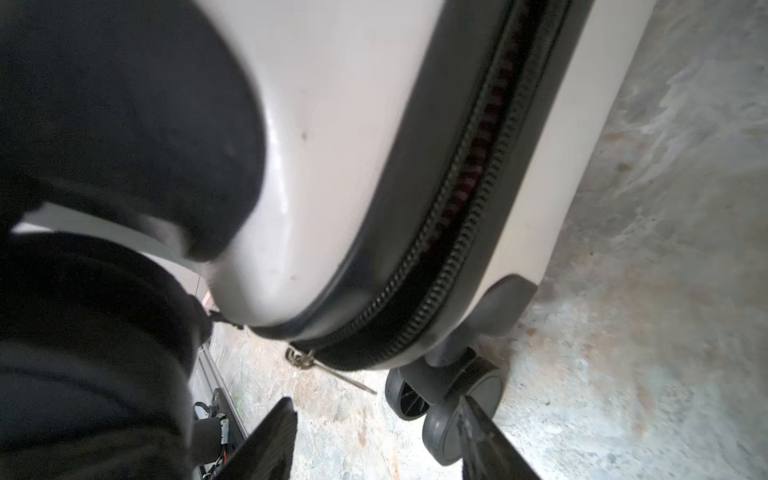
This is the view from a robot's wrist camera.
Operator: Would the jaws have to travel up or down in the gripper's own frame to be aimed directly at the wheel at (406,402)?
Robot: down
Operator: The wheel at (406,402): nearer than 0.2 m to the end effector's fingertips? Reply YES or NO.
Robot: YES
